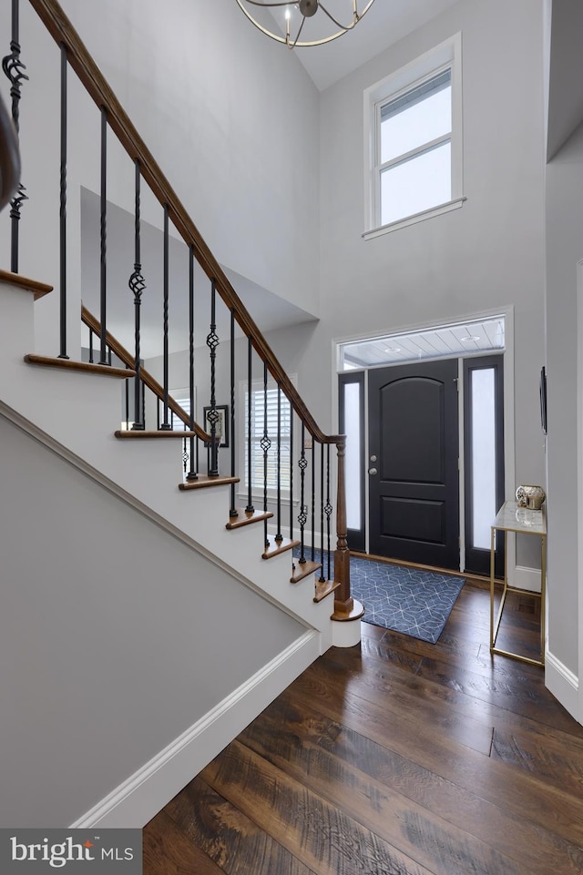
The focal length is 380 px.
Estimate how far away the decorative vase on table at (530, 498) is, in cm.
283.2
